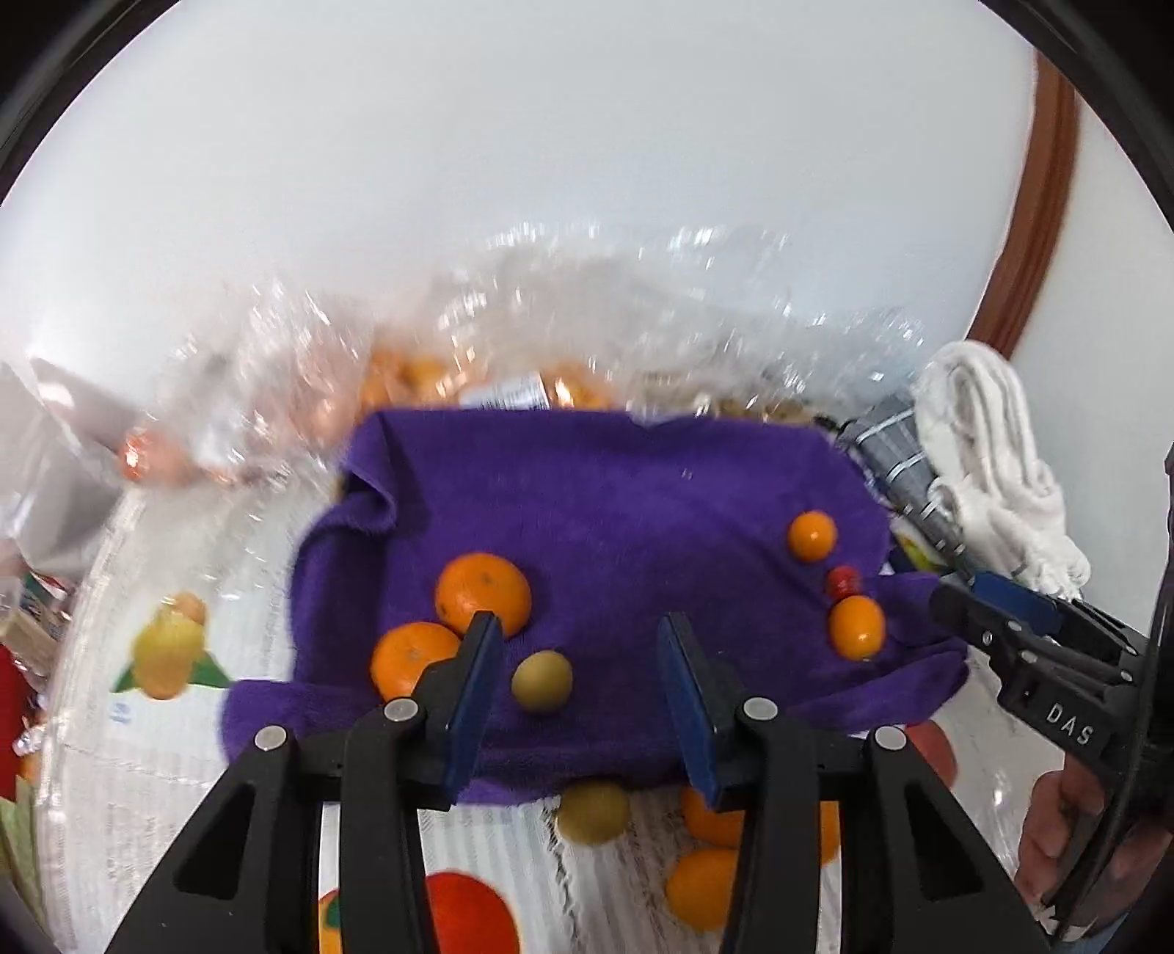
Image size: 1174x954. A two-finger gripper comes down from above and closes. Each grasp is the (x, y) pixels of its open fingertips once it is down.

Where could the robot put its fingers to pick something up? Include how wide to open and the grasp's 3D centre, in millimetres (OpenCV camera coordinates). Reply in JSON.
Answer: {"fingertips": [[801, 641], [891, 636]], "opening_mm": 70, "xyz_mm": [148, 72, 210]}

